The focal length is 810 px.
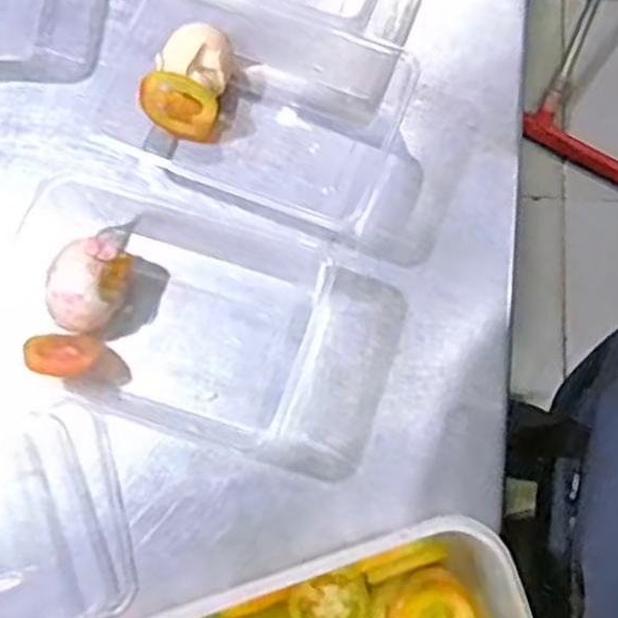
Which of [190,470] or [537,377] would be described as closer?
[190,470]

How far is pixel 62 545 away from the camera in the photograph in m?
0.486

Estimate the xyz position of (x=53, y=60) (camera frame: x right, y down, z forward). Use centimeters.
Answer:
(-16.7, -16.7, 55.9)

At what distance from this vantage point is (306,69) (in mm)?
539

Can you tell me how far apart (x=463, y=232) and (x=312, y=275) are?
0.322ft

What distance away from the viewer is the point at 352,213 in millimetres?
505

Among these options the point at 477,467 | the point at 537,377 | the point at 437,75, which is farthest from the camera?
the point at 537,377

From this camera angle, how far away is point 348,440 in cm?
48.4

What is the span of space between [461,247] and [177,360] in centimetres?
18.4

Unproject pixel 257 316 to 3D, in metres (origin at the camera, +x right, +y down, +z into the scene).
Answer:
(-0.028, 0.003, 0.501)

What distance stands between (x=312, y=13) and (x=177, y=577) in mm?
360

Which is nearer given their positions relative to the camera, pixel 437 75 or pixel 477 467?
pixel 477 467

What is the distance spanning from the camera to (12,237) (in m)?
0.538

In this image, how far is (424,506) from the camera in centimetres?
47.6

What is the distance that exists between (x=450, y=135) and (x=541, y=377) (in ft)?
3.203

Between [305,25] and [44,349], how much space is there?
0.861 ft

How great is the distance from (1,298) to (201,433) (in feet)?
0.497

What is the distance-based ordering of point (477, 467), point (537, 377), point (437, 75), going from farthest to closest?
point (537, 377) → point (437, 75) → point (477, 467)

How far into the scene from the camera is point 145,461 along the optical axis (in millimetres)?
495

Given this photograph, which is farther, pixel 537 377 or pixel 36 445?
pixel 537 377

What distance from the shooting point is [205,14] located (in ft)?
1.786

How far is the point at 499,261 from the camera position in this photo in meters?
0.499

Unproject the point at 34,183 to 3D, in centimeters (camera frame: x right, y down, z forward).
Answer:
(-17.0, -8.2, 54.2)
